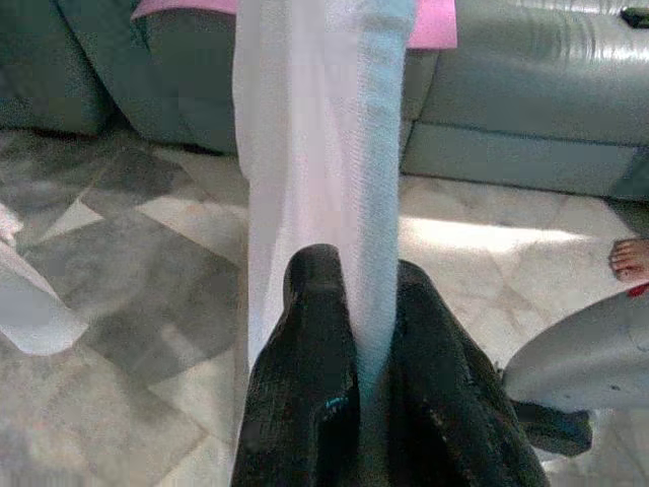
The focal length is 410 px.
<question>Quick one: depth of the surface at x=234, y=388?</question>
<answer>~0.749 m</answer>
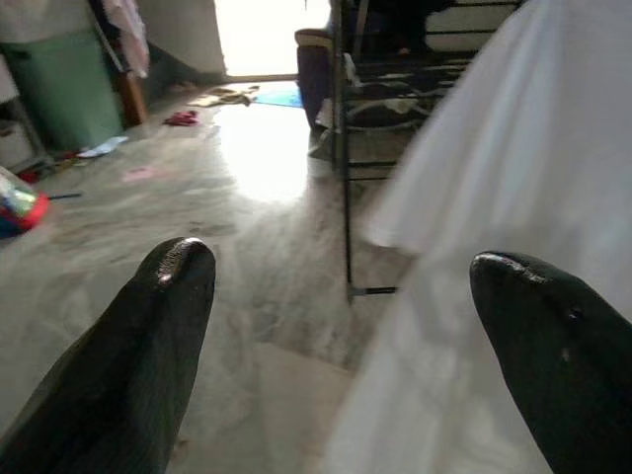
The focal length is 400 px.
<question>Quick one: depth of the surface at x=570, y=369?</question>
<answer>~0.066 m</answer>
